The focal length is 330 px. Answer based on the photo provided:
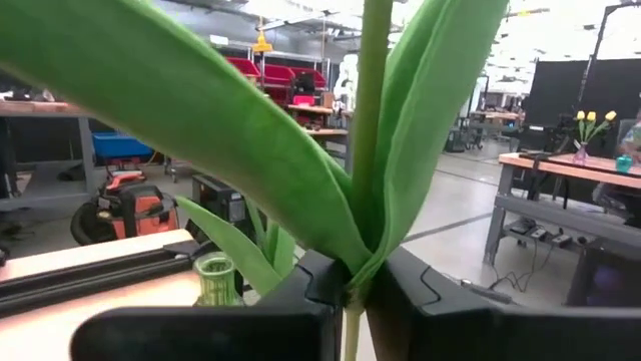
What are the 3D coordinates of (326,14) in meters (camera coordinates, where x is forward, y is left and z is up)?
(4.936, -0.056, 2.568)

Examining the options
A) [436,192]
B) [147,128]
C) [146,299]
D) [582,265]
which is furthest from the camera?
[436,192]

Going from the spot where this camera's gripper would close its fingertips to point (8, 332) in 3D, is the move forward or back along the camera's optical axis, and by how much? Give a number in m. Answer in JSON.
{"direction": "forward", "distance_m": 0.302}

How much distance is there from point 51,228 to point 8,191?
38.5 centimetres

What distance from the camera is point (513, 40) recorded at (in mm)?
4294

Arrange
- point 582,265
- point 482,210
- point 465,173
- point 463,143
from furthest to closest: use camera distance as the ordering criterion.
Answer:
1. point 463,143
2. point 465,173
3. point 482,210
4. point 582,265

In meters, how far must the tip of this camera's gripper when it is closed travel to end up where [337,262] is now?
0.032

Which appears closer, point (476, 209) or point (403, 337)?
point (403, 337)

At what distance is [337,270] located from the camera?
7.4cm

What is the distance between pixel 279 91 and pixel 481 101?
9.998ft

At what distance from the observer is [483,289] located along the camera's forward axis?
2.075 m

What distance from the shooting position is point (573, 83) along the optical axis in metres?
2.783

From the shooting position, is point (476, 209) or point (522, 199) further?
point (476, 209)

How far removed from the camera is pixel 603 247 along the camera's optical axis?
1.690 metres

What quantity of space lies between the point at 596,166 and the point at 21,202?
3.666 m

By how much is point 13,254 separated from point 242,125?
2.884 m

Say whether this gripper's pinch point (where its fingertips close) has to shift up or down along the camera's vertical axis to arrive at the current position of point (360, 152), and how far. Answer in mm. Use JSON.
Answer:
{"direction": "up", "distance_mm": 26}

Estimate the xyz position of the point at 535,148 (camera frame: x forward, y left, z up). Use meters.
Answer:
(2.392, -1.588, 0.248)

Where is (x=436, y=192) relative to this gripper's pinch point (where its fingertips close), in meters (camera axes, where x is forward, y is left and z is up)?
(4.030, -1.448, -0.107)

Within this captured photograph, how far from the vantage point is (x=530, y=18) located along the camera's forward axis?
4.114 meters

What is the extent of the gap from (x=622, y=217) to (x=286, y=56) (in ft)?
13.839

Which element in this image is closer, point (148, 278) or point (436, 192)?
point (148, 278)

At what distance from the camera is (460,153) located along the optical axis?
579.8 centimetres

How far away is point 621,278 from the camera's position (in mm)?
1601

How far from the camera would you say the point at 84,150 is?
224.6 centimetres

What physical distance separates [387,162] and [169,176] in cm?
400.1

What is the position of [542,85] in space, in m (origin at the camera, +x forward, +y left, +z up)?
(2.956, -2.030, 0.889)
